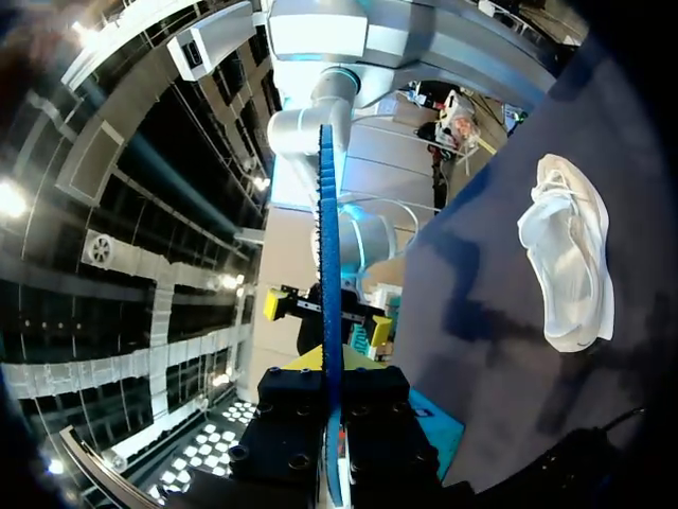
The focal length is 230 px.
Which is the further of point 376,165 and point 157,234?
point 157,234

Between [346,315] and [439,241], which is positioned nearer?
[346,315]

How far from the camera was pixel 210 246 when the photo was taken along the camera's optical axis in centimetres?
551.2

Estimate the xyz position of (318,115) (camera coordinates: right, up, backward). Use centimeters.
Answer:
(-4.0, 30.6, -40.3)

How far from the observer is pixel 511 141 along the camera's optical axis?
1.125ft

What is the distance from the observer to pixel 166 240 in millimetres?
3991

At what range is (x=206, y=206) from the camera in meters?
4.74

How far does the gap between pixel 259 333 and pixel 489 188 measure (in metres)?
2.48

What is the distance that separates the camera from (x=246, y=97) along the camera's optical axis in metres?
4.30

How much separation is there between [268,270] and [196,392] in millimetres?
6035

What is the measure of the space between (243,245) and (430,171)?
6.02 m

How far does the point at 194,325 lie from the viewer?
5204 millimetres

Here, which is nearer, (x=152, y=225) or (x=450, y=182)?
(x=450, y=182)

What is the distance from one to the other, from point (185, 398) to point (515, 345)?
7.44 metres

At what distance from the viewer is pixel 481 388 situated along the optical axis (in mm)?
337

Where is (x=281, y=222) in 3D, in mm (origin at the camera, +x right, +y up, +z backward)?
(-577, 389, -2249)

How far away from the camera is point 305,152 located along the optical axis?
460 mm
